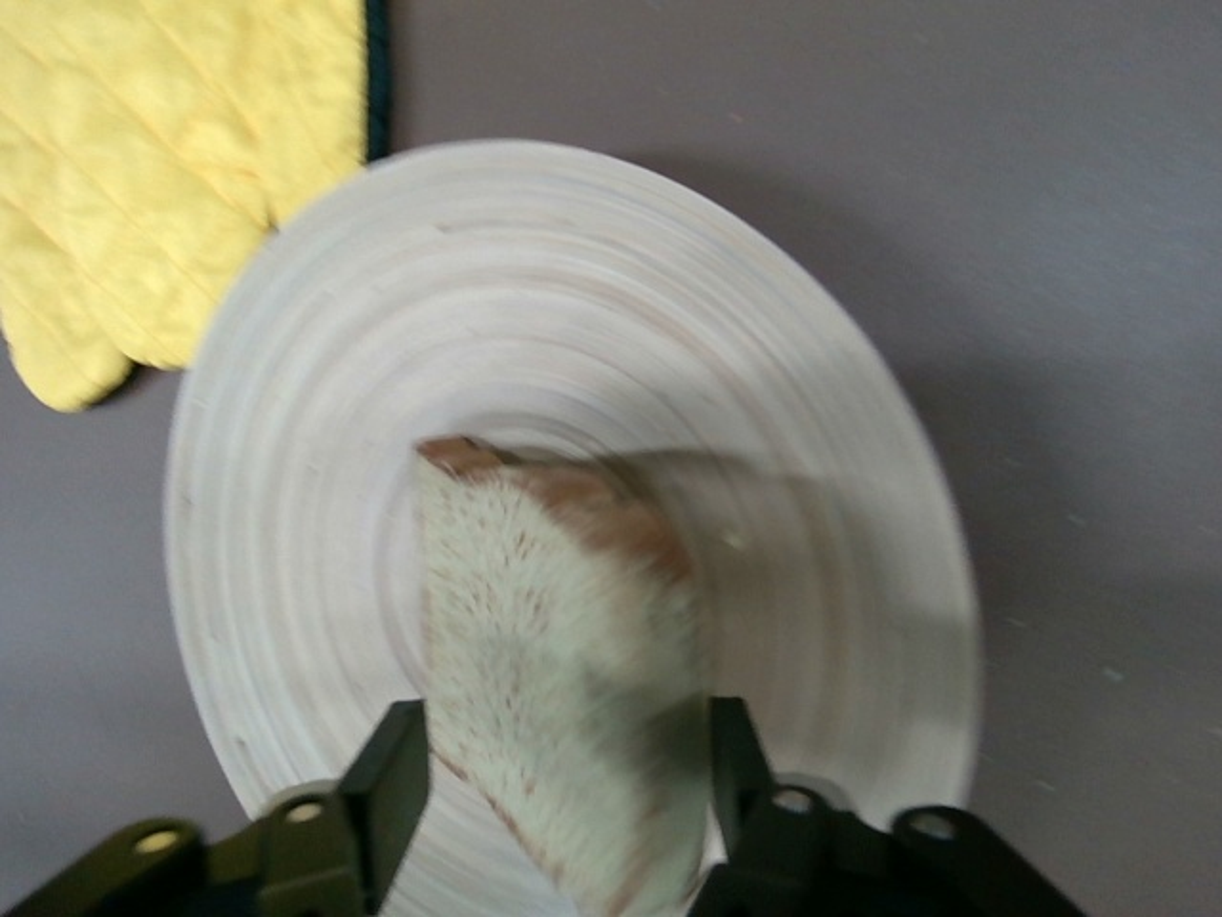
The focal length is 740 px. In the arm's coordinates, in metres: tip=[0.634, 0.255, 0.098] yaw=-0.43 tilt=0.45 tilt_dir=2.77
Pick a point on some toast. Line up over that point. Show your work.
Toast: pixel (564, 652)
Where the gripper would land: (573, 724)
Error right in the picture ≈ -0.004 m
Error up in the picture ≈ 0.015 m
Picture right, in the arm's axes = (cos(yaw), sin(yaw)) = (cos(-0.43), sin(-0.43)) = (0.909, -0.417)
Picture up, in the arm's axes = (-sin(yaw), cos(yaw)) = (0.417, 0.909)
Move = error right × picture right + error up × picture up = -0.004 × (0.909, -0.417) + 0.015 × (0.417, 0.909) = (0.003, 0.015) m
New position = tip + move = (0.634, 0.255) + (0.003, 0.015) = (0.637, 0.270) m
Distance to move = √(0.003² + 0.015²) = 0.015 m
Lined up before the move (within 0.02 m)? 0.015 < 0.02, so yes
